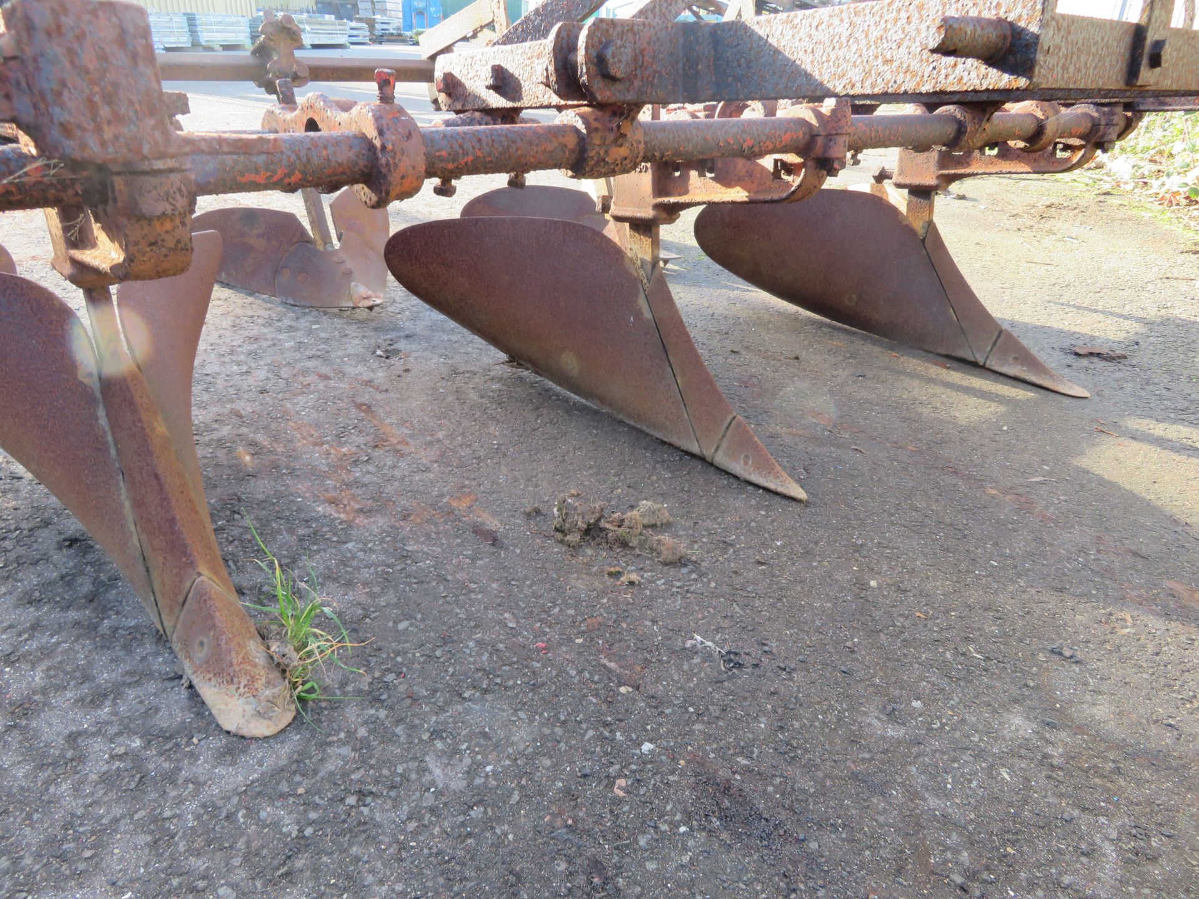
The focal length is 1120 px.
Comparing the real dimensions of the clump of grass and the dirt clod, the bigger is the clump of grass.
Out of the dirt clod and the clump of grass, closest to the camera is the clump of grass.
